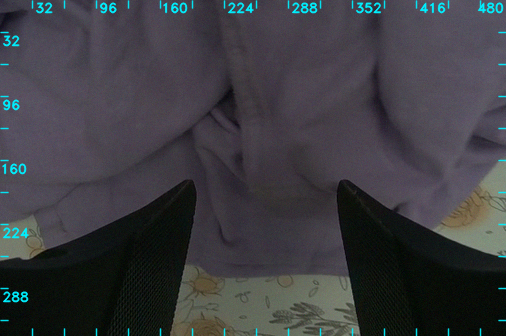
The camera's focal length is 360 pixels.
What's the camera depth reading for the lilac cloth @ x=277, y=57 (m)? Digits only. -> 0.141
